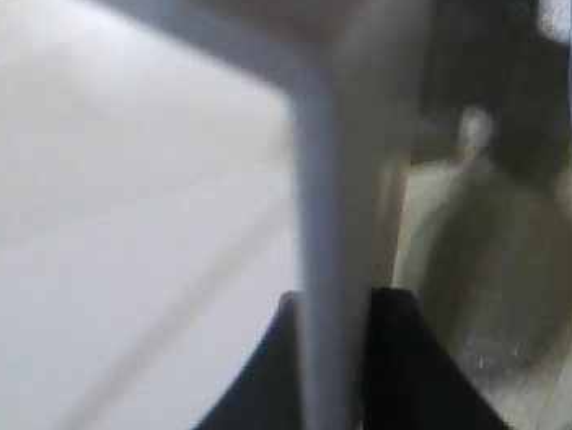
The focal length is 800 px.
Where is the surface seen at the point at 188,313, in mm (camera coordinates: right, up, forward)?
(-29, -30, 252)

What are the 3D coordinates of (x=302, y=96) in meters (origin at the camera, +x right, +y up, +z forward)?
(0.001, 0.010, 0.067)

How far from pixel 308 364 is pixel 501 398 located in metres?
0.72

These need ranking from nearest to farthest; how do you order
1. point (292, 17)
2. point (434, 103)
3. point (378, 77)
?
point (292, 17), point (378, 77), point (434, 103)

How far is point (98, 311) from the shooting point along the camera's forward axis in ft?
0.88

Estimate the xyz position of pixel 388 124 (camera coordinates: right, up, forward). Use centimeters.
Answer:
(2.2, 2.0, 17.2)

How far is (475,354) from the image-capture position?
29.82 inches

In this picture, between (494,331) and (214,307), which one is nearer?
(214,307)

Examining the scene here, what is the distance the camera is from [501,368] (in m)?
0.76

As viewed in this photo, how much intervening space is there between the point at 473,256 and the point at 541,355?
0.11m

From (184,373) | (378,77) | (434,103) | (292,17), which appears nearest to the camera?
(292,17)

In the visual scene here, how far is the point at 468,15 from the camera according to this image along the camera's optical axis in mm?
657

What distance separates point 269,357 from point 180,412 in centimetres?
16.7

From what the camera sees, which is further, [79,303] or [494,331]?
[494,331]

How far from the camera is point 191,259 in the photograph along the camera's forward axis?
0.27m

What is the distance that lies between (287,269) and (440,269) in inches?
19.93

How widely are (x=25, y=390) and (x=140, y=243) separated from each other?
0.06 m

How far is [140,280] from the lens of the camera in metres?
0.27

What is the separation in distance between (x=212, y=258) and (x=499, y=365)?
21.70 inches

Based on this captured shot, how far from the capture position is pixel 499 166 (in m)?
0.69

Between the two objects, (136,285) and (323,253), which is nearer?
(323,253)

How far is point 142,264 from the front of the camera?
0.905 feet

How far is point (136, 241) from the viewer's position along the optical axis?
0.29 m
